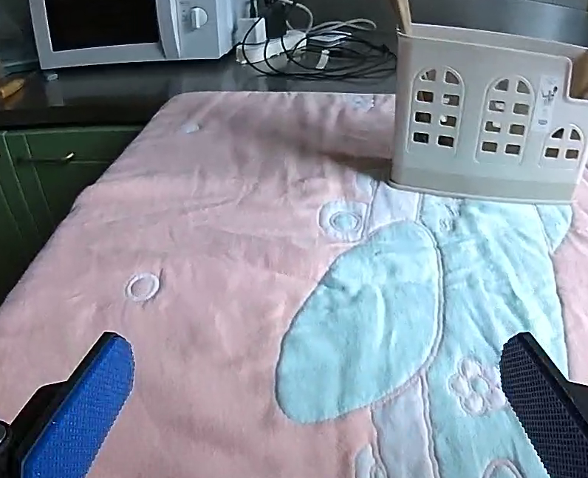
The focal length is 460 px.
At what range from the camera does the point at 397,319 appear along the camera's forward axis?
0.946 feet

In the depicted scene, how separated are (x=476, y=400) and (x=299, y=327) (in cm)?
11.8

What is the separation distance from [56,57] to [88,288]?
746 millimetres

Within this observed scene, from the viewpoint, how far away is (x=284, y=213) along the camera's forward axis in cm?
38.3

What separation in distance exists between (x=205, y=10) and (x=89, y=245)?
1.825 ft

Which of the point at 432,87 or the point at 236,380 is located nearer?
the point at 236,380

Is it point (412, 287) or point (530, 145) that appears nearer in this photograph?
point (412, 287)

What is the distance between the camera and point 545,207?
1.244ft

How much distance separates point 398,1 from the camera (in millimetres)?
339

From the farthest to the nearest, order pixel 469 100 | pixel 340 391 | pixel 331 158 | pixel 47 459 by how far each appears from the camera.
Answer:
1. pixel 331 158
2. pixel 469 100
3. pixel 340 391
4. pixel 47 459

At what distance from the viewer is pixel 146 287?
12.38 inches

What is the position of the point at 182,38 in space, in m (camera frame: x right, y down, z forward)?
(-0.208, -0.364, 0.762)

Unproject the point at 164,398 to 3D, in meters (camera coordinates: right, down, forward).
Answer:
(-0.075, 0.092, 0.243)

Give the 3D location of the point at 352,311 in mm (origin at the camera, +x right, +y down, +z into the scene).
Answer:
(38, 48, 295)

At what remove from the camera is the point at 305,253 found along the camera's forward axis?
34.1cm

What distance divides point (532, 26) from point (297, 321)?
3.528 feet

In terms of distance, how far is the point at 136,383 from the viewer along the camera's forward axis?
0.824 feet

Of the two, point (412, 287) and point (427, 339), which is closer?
point (427, 339)

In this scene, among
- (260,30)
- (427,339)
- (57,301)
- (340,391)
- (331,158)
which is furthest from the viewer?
(260,30)

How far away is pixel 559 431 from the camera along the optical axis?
7.7 cm

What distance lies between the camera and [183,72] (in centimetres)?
77.4

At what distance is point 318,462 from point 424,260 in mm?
174

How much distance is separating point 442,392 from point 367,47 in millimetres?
798
